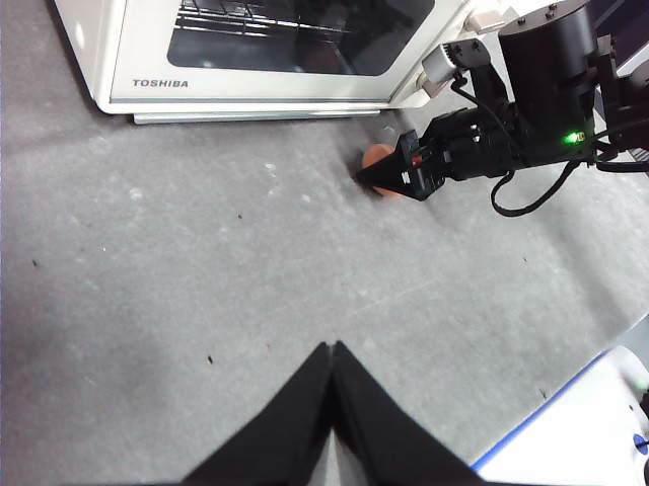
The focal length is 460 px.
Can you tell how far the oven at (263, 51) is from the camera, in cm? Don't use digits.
Thirty-six centimetres
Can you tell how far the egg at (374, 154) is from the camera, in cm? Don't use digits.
Forty-six centimetres
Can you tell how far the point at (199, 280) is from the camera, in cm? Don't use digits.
Thirty-four centimetres
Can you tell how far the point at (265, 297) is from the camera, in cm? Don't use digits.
Thirty-six centimetres
